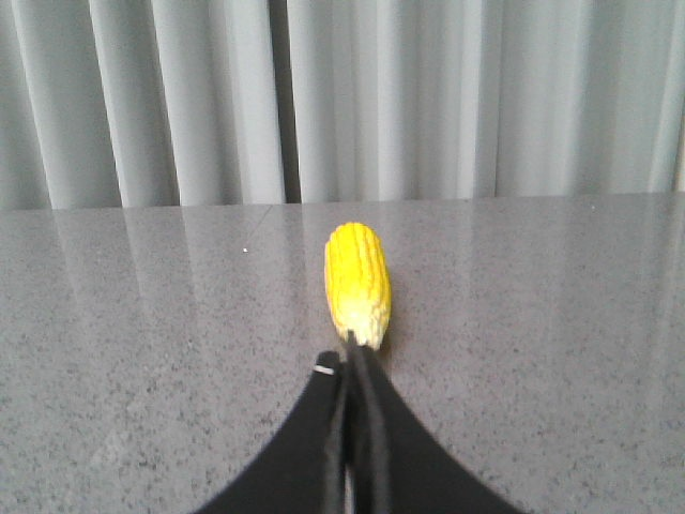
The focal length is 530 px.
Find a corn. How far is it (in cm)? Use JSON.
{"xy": [358, 282], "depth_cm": 36.1}
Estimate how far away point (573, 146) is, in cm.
70.4
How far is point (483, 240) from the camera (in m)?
0.569
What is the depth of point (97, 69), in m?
0.738
